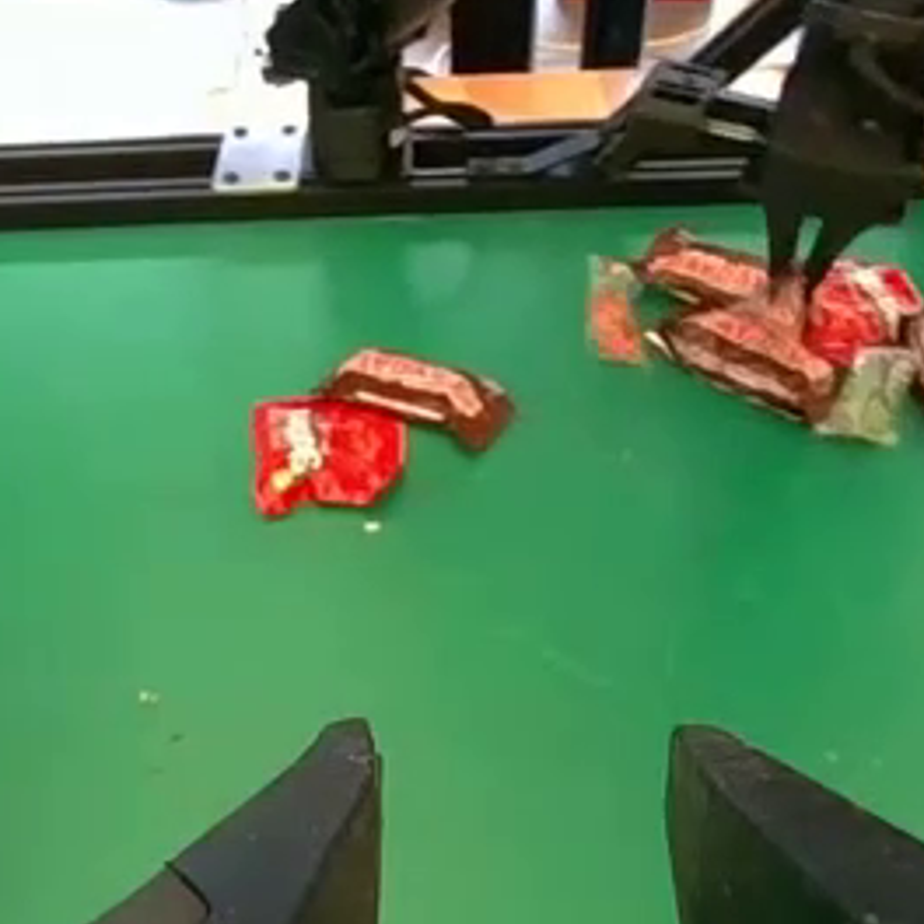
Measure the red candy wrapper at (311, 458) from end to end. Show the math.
Actual span ≈ 6.7 cm
Endpoints: (253, 458), (400, 458)
Span in the image = 400 - 253 = 147 px
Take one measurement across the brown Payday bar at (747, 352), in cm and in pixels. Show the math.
Actual span ≈ 8.6 cm
Endpoints: (676, 317), (832, 395)
Span in the image = √((832 - 676)² + (395 - 317)²) = 174 px
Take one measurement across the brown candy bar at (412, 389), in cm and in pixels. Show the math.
Actual span ≈ 8.3 cm
Endpoints: (343, 363), (507, 425)
Span in the image = √((507 - 343)² + (425 - 363)²) = 175 px
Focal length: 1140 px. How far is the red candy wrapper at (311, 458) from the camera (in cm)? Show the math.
Depth = focal length · actual span / span in the image = 1140 · 6.7 / 147 = 52.0 cm
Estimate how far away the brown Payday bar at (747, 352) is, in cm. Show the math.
Depth = focal length · actual span / span in the image = 1140 · 8.6 / 174 = 56.3 cm
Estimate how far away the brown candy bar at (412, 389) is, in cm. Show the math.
Depth = focal length · actual span / span in the image = 1140 · 8.3 / 175 = 54.1 cm
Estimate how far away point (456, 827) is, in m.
0.402
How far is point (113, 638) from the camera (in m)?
0.463
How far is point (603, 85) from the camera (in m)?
0.745
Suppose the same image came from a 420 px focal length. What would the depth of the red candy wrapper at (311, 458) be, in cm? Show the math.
Depth = focal length · actual span / span in the image = 420 · 6.7 / 147 = 19.1 cm
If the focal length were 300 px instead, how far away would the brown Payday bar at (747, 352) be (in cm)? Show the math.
Depth = focal length · actual span / span in the image = 300 · 8.6 / 174 = 14.8 cm
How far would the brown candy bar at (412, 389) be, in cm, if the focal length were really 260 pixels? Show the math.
Depth = focal length · actual span / span in the image = 260 · 8.3 / 175 = 12.3 cm
